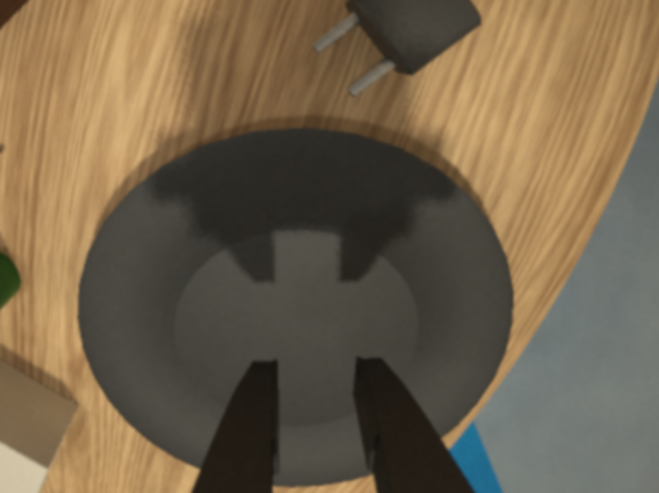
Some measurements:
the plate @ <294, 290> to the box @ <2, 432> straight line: 16.2 cm
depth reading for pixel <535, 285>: 20.0 cm
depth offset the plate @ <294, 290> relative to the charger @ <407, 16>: 6.0 cm
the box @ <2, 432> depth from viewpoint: 16.4 cm
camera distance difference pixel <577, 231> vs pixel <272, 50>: 4.3 cm
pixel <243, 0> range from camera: 13.8 cm
